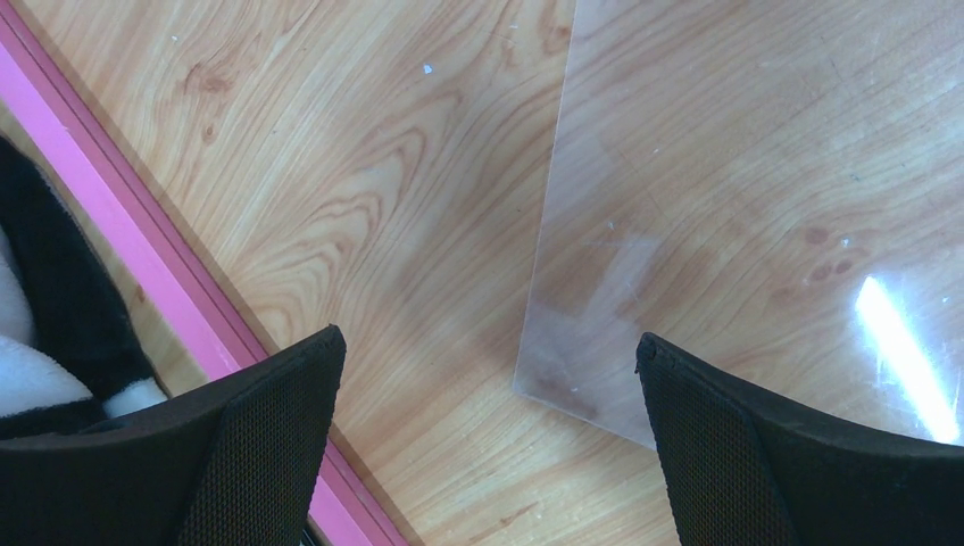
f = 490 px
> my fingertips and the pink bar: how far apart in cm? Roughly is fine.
About 20 cm
